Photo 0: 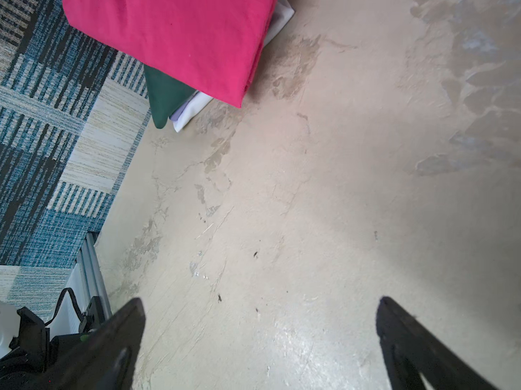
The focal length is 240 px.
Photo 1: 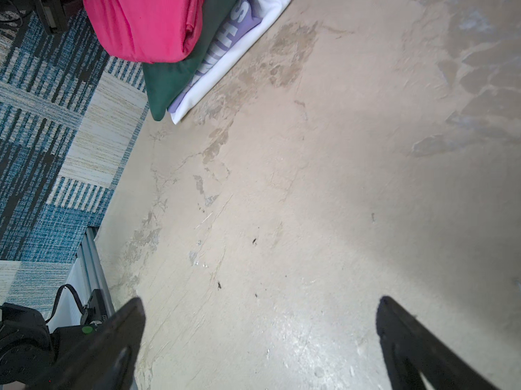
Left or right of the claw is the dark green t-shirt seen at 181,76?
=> left
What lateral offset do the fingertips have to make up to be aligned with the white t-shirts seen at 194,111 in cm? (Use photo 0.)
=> left 10.6
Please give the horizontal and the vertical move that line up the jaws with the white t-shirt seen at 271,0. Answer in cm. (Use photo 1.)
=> right 2.0; up 14.1
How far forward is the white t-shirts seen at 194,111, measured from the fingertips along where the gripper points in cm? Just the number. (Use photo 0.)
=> 34.5
